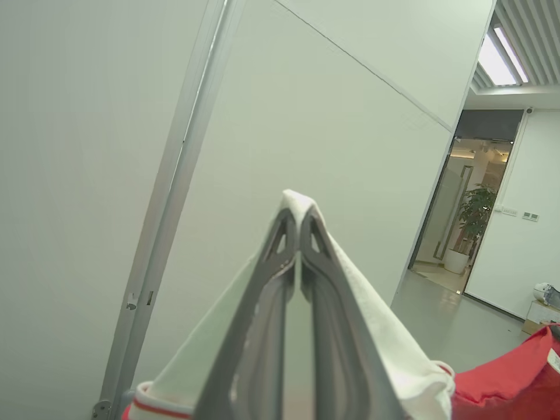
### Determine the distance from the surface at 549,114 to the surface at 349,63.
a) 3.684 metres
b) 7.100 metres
a)

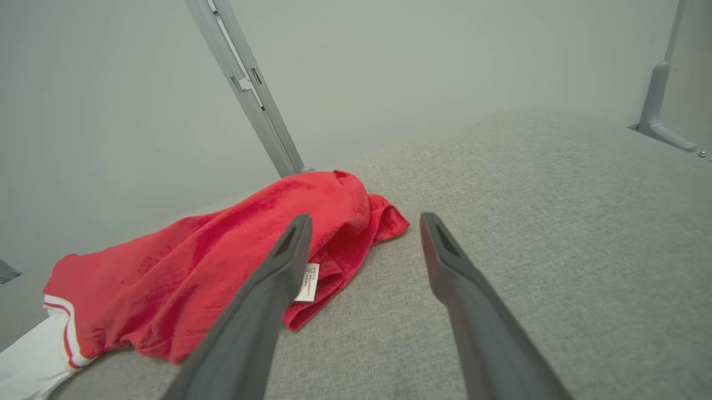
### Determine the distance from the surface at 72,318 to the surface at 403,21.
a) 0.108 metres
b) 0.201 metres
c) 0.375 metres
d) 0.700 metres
d)

